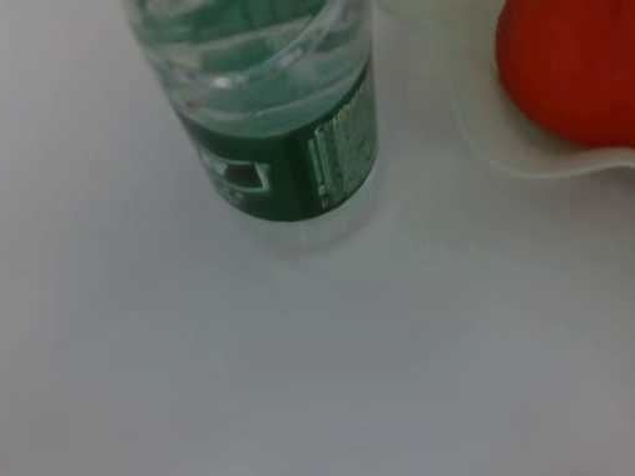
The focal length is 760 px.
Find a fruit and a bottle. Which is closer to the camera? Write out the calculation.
Fruit: at (618, 75), depth ≈ 22.4 cm
Bottle: at (286, 125), depth ≈ 19.8 cm
Depths: 19.8 < 22.4
Closer to the camera: bottle
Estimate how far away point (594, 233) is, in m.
0.263
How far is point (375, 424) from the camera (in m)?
0.248
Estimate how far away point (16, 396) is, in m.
0.262
